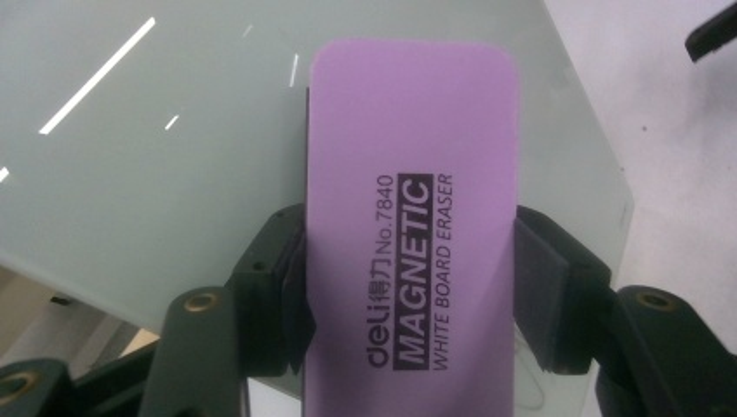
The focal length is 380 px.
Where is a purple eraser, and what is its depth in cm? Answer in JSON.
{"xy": [412, 152], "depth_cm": 7.9}
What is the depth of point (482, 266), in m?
0.079
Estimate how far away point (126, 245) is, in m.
0.085
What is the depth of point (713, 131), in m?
0.294
